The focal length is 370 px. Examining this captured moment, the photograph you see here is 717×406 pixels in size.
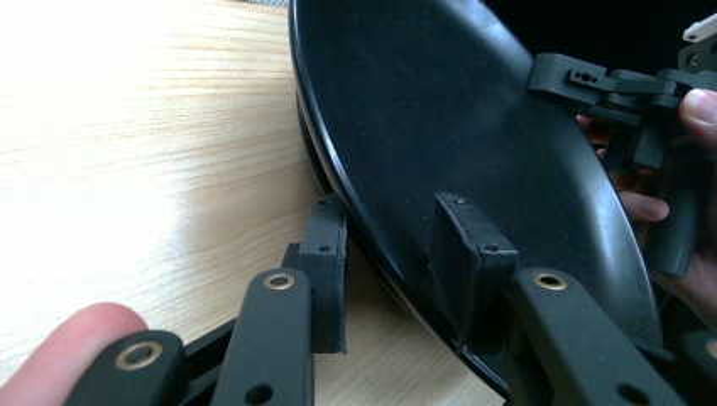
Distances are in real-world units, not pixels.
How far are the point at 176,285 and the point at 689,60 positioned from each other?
32.5cm

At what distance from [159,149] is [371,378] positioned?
0.380 feet

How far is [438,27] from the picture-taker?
20.7 cm

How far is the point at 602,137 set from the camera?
0.25 metres

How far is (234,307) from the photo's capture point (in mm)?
123

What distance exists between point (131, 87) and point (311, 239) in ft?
0.35

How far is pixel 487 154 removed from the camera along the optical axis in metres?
0.19

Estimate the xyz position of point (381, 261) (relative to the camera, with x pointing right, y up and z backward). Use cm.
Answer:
(0.6, -1.5, -9.4)

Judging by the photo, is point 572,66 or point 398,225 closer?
point 398,225

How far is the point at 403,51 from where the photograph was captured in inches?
7.33

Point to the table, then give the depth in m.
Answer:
(127, 142), 0.128 m

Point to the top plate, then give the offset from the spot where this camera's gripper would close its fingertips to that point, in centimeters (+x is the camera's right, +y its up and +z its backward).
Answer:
[440, 127], offset (3.1, 4.5, -6.9)

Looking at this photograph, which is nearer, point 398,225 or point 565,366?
point 565,366

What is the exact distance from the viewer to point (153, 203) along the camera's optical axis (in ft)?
0.41

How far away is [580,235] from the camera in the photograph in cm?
20.1

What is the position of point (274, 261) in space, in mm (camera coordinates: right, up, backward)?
(-32, -22, -139)

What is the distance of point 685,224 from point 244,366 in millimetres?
258

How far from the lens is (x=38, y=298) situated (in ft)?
0.32

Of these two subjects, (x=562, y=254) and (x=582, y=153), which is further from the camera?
(x=582, y=153)
